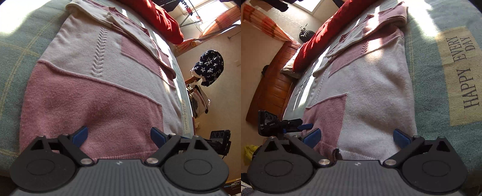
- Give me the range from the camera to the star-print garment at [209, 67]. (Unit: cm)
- 77.4 centimeters from the camera.
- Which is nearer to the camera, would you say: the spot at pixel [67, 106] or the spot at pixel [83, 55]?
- Going with the spot at pixel [67, 106].
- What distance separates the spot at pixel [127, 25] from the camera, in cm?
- About 32.8 centimeters.
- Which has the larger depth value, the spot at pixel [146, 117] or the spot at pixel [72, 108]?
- The spot at pixel [146, 117] is the more distant one.
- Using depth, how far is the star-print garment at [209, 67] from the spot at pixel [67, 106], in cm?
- Just about 116.9 centimeters.
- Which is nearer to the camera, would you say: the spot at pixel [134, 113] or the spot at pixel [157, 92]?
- Going with the spot at pixel [134, 113].
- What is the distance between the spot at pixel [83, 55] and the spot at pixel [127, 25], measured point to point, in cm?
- About 25.0 centimeters.
